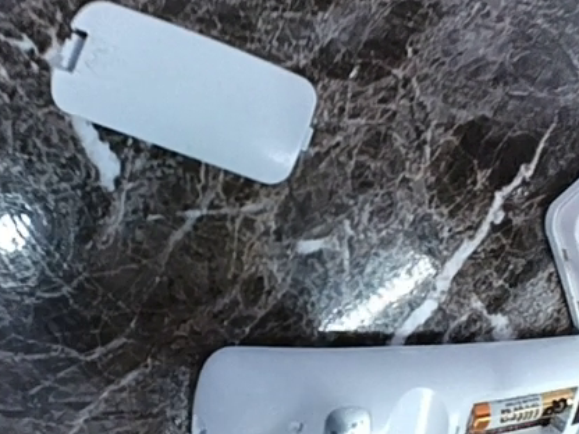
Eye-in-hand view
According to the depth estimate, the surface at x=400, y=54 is 4.7 inches from the camera.
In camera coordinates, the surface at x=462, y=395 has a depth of 4.7 inches.
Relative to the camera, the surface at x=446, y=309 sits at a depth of 5.3 inches.
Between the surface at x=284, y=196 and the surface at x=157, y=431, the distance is 2.9 inches.
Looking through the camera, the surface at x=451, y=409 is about 4.7 inches away.
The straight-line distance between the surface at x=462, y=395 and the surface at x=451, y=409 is 0.2 inches.
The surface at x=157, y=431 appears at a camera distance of 4.8 inches.
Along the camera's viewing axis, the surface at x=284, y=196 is 4.7 inches out.
